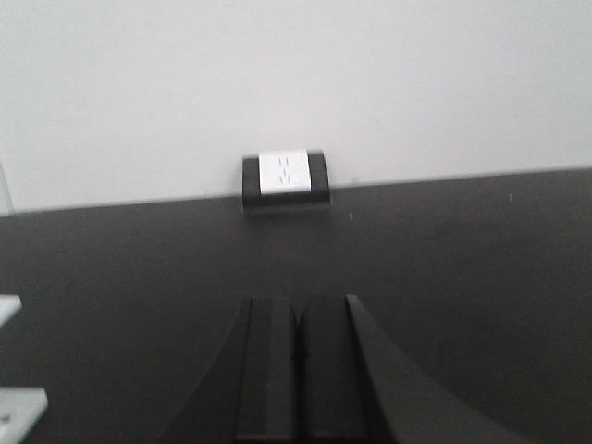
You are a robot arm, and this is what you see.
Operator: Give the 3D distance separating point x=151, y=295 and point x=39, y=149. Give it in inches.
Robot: 18 in.
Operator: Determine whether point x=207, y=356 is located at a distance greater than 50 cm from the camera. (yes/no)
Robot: No.
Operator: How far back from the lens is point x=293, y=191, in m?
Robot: 0.74 m.
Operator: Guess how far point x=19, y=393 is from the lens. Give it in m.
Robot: 0.36 m.
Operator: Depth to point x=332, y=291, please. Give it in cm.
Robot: 48 cm.
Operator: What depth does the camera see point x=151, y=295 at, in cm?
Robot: 50 cm.
